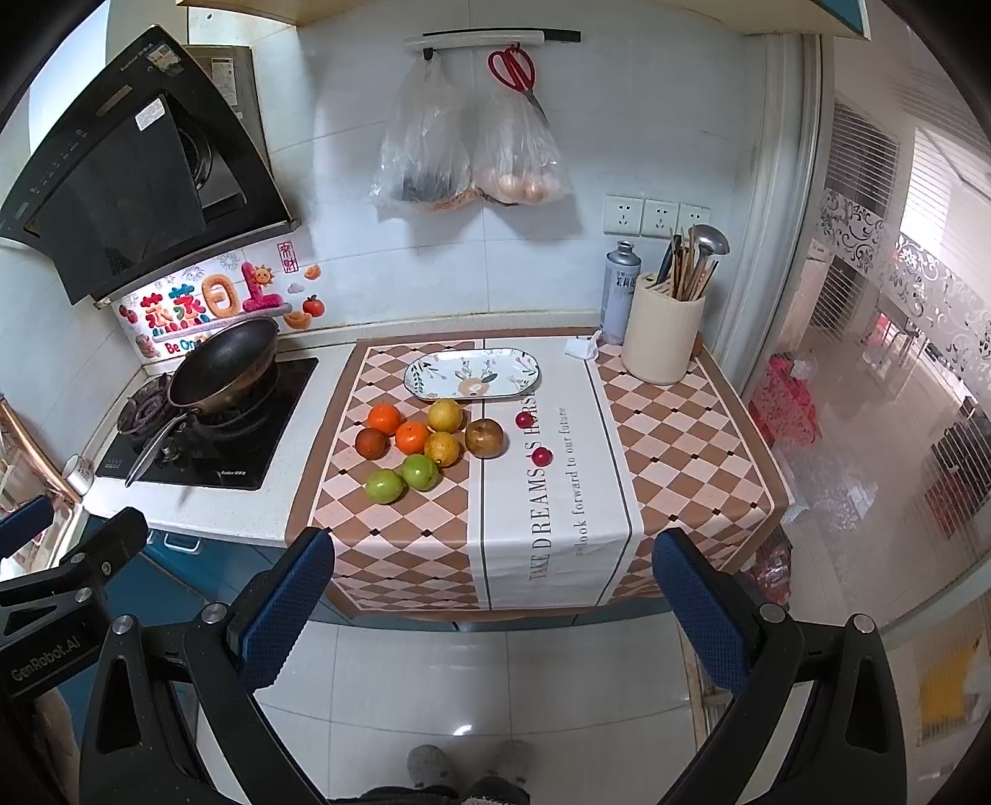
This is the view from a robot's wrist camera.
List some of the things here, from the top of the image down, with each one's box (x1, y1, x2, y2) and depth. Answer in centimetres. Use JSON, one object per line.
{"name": "clear plastic bag", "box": [370, 53, 470, 211], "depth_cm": 54.3}
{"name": "clear plastic bag", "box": [472, 88, 572, 205], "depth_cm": 56.3}
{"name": "beige utensil holder", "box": [621, 274, 704, 385], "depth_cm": 67.8}
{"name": "black frying pan", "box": [124, 318, 278, 487], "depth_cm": 75.2}
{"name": "white patterned tray", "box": [404, 348, 539, 400], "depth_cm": 80.2}
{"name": "black gas stove", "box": [96, 358, 318, 490], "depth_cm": 68.2}
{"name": "yellow fruit", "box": [428, 399, 463, 433], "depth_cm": 65.8}
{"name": "orange fruit", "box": [365, 404, 403, 436], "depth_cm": 67.4}
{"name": "brown round fruit", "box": [465, 419, 505, 459], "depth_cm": 61.9}
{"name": "orange fruit", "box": [395, 422, 429, 455], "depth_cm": 63.9}
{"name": "brown round fruit", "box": [354, 427, 389, 460], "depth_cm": 64.1}
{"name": "yellow fruit", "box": [424, 432, 460, 468], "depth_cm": 61.5}
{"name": "green fruit", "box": [401, 454, 440, 491], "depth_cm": 58.8}
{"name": "green fruit", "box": [365, 469, 405, 504], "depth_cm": 57.7}

